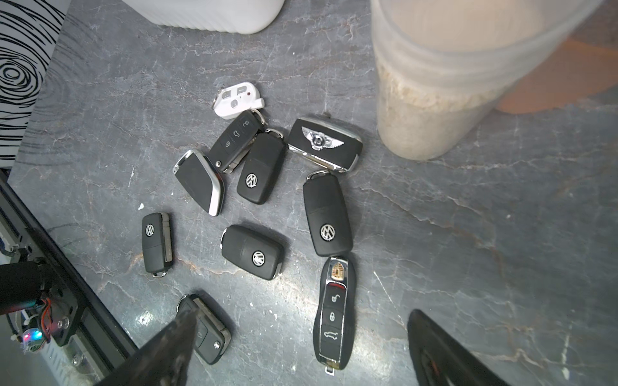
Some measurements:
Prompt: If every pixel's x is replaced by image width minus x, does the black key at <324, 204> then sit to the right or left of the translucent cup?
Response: Right.

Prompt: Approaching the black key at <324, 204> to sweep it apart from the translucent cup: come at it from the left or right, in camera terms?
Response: Right.

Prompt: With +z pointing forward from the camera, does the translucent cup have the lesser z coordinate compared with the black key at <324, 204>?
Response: Yes.

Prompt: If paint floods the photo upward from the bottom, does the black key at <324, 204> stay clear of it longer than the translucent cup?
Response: No.

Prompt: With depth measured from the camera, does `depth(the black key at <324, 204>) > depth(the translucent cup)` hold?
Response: Yes.

